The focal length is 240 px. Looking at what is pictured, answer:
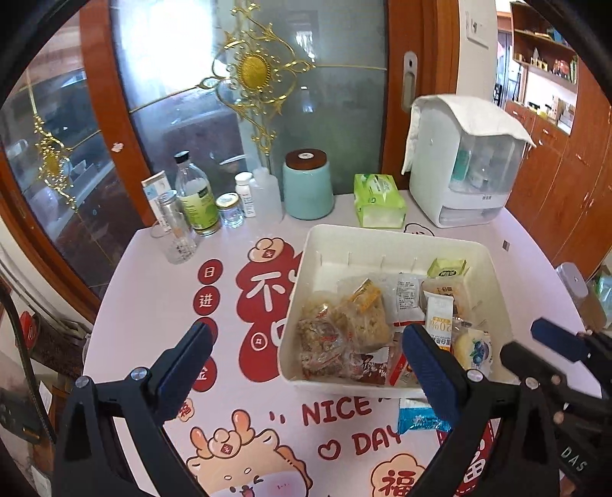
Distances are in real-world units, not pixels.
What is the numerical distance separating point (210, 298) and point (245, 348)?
122mm

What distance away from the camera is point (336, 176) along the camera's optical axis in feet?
1.952

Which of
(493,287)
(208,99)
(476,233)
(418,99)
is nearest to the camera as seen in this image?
(493,287)

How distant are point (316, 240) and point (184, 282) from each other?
27.7 centimetres

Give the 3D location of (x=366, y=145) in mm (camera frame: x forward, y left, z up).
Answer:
(540, -160, 293)

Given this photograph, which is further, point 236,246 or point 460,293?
point 236,246

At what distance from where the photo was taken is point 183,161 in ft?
1.299

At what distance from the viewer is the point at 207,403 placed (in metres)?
0.276

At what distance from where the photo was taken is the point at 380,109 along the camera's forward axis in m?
0.465

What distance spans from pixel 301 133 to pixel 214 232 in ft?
1.016

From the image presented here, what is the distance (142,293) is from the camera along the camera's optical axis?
0.416m

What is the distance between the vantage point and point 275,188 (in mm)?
477

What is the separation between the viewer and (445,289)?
0.330 meters

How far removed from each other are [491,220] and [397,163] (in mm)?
309

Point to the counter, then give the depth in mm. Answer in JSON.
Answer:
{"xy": [153, 291], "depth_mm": 419}

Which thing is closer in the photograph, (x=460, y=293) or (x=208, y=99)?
(x=460, y=293)

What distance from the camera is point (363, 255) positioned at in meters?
0.405

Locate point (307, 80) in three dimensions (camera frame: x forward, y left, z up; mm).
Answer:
(398, -7, 383)
